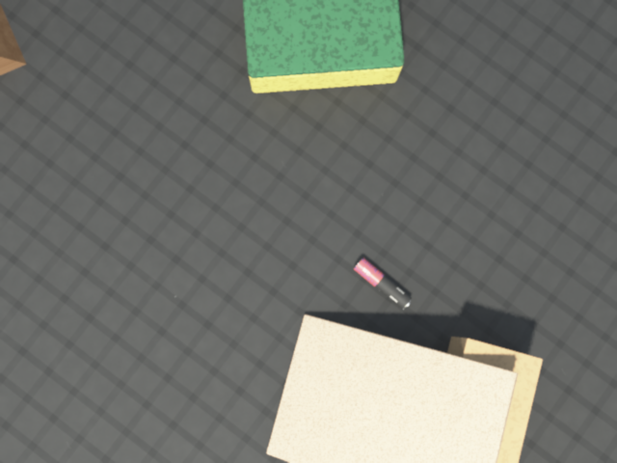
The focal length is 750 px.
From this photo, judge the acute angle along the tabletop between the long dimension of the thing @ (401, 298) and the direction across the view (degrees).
40
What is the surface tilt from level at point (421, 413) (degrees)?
26
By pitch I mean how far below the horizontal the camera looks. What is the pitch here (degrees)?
83
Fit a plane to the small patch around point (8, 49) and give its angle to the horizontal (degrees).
70
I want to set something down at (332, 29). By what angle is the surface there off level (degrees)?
0
